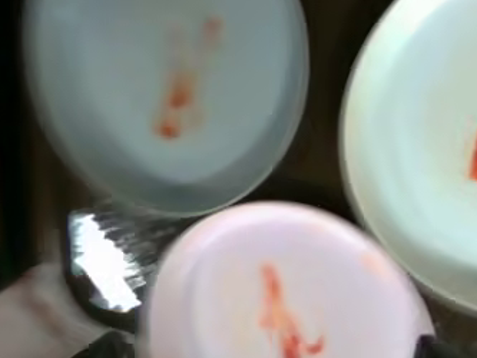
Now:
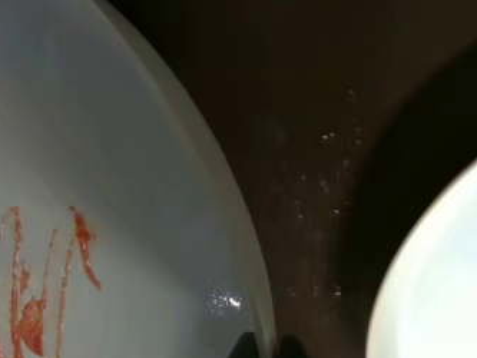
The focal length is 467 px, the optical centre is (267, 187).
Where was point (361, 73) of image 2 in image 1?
out of view
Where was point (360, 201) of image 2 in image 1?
[344, 56]
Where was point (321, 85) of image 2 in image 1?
out of view
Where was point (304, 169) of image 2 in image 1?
[309, 39]
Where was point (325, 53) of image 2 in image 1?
out of view
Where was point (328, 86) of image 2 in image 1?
out of view
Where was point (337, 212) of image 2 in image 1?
[330, 66]
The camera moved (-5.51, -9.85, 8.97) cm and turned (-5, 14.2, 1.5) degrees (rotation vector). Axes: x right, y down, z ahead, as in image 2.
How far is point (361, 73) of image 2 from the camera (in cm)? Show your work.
Same point in image 1: out of view, so can't triangulate
Depth by eye ~ 14.6 cm
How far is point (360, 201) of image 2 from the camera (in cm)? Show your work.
Same point in image 1: (344, 56)
Lens distortion: small
Corrected for the turn = (344, 56) rotated by (5, -14.2, -1.5) degrees = (224, 12)
Parallax in y = 12 - 201 = -189 px
Pixels from centre = 12 - 187 = -175 px
Depth = (focal length * move down - pixels from centre * move ahead) / parallax = (467 * (-9.85) - (-175) * 8.97) / (-189) = (-4599.95 - (-1569.75)) / (-189) = -3030.2 / (-189) = 16.0 cm
